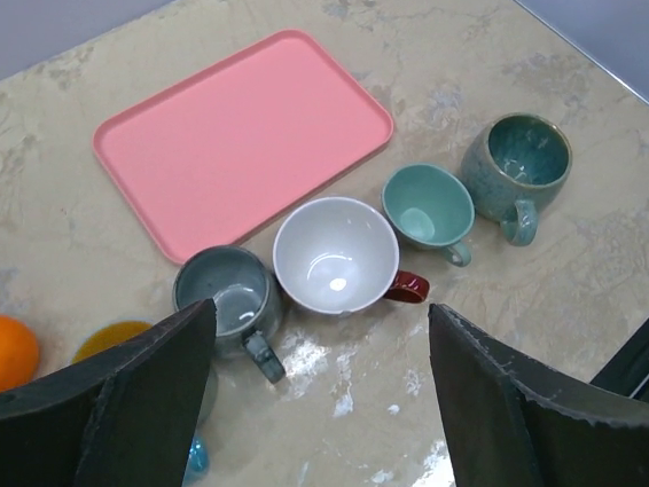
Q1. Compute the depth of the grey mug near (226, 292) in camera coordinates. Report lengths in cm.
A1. About 45.2 cm from the camera.

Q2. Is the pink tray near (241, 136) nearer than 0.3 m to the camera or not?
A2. No

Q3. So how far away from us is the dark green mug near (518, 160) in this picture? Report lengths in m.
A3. Estimated at 0.494 m.

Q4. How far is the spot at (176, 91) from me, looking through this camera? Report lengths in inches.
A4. Roughly 21.8 in.

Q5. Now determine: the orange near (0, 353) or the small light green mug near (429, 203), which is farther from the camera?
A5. The small light green mug.

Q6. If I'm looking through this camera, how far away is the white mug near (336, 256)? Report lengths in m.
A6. It's 0.467 m away.

